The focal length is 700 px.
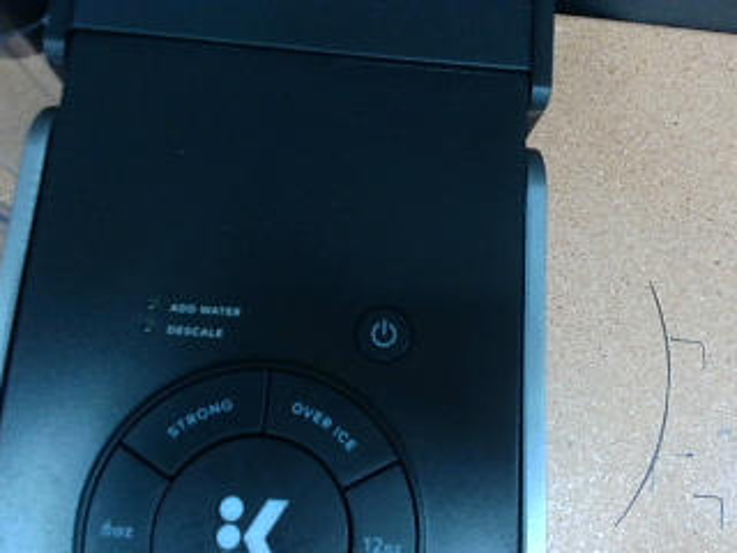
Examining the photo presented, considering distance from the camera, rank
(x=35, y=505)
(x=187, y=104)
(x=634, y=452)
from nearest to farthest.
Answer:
(x=35, y=505)
(x=187, y=104)
(x=634, y=452)

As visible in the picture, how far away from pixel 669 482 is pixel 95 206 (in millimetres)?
408

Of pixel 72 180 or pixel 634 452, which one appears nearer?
pixel 72 180

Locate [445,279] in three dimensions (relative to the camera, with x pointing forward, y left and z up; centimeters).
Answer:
(15.6, -1.5, -0.1)

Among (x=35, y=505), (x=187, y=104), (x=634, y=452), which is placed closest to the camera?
(x=35, y=505)

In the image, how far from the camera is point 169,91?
162 millimetres

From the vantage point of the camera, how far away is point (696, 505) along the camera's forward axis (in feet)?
1.46

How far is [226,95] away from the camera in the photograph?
163 millimetres

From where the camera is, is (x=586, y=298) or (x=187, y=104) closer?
(x=187, y=104)

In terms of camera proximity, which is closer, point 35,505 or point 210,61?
point 35,505

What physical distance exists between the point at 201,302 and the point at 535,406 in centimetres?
7.5

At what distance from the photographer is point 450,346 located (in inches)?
5.99

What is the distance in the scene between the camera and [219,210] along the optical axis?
0.16m

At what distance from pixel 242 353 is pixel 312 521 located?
3.7 cm

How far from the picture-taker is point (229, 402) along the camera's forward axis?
0.14m

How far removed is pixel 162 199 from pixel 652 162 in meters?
0.41

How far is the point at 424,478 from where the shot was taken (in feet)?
0.48

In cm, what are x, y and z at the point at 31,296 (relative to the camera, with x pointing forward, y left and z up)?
(15.0, 7.4, -0.4)

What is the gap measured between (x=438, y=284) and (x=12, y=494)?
9.6 cm

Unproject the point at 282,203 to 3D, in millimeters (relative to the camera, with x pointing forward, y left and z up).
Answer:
(158, 22, 16)

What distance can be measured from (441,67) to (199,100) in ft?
0.19

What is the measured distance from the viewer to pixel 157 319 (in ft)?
0.49

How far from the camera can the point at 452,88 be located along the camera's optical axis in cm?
16.6
